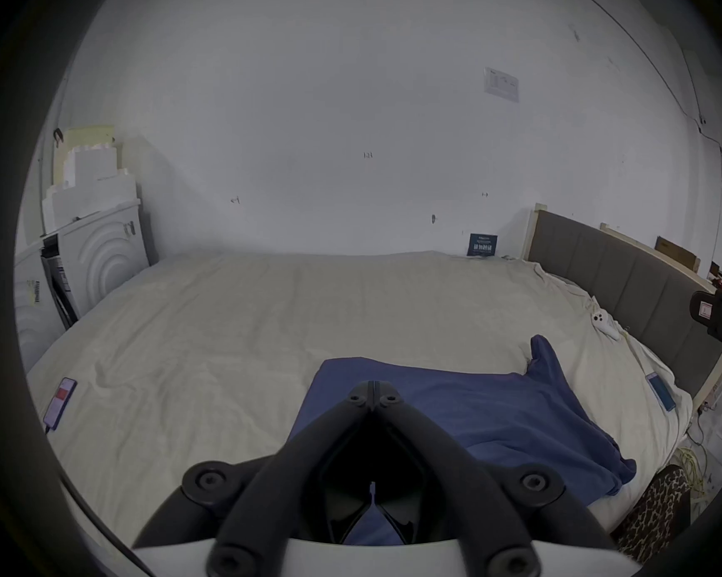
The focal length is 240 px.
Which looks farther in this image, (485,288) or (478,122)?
(478,122)

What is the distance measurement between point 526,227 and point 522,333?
890 mm

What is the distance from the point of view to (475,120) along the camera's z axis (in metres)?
0.854

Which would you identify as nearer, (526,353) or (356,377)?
(356,377)

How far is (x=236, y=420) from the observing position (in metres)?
0.323

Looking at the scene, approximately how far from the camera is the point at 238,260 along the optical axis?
0.953m

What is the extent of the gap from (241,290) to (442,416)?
0.666 meters

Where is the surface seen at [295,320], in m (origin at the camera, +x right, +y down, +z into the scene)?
(-0.167, 0.081, 0.584)

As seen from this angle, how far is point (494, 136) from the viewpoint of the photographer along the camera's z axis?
2.913 feet

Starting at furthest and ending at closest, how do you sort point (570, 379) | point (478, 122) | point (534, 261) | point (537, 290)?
1. point (534, 261)
2. point (478, 122)
3. point (537, 290)
4. point (570, 379)

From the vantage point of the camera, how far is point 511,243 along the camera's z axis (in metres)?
1.149

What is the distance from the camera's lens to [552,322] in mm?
565

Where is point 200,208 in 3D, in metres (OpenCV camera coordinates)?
(-0.830, -0.403, 0.993)

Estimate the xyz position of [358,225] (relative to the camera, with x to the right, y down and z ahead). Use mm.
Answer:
(-12, -295, 1084)

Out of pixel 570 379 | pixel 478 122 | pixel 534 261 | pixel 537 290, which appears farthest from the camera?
pixel 534 261

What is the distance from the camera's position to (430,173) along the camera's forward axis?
98.4cm

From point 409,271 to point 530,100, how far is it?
3.932ft

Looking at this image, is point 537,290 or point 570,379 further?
point 537,290

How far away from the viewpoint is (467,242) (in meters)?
1.141

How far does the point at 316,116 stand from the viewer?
2.766ft

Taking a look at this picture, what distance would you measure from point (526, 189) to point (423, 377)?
1.211 meters

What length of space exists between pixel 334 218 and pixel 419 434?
107.3 centimetres

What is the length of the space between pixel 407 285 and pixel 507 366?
0.432 meters
